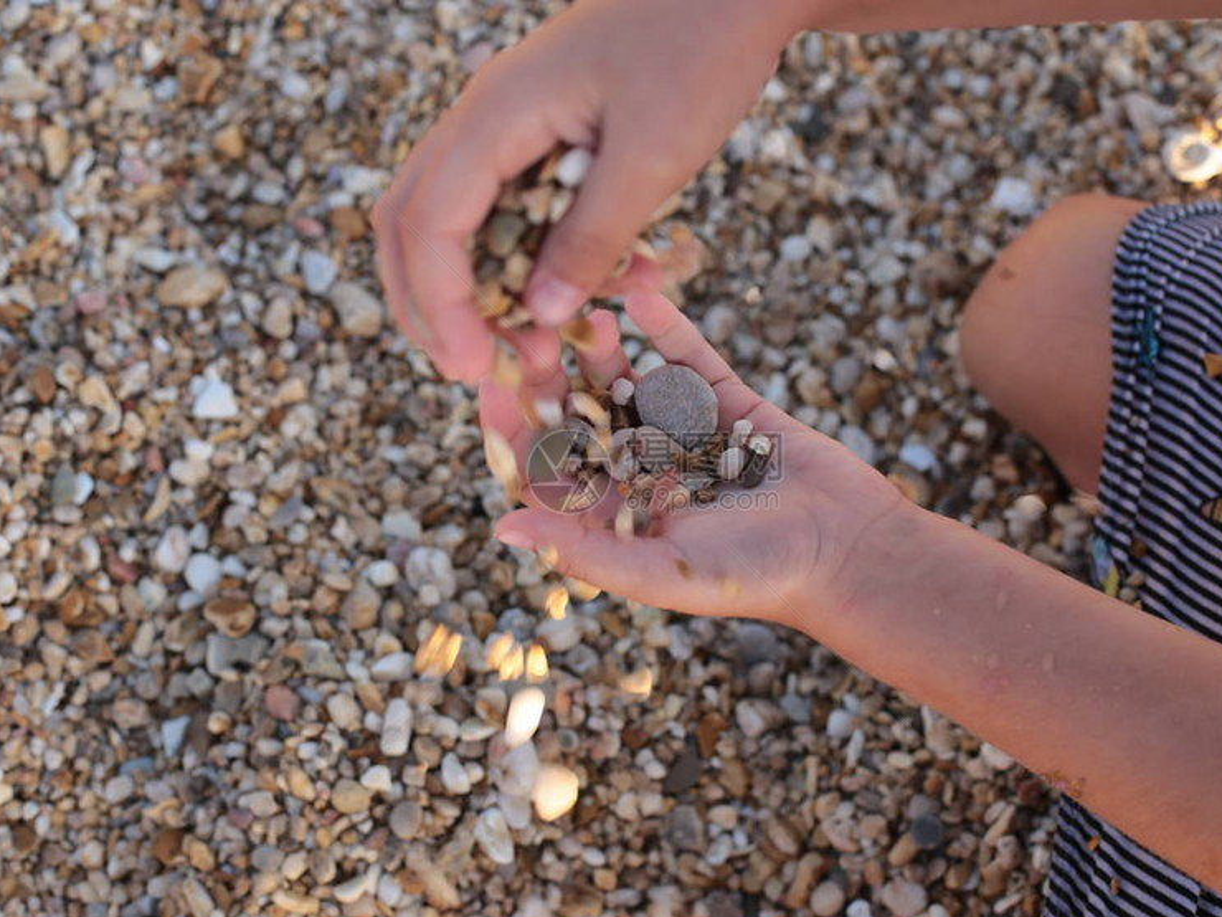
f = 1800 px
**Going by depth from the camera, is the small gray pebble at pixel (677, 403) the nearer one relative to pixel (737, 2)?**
no

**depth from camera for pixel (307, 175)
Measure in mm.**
732 millimetres from the camera.

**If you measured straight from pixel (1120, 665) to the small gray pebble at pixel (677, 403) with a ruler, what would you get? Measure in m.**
~0.159 metres

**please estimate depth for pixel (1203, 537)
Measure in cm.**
Roughly 58.2 centimetres from the viewpoint.

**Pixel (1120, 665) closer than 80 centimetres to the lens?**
yes

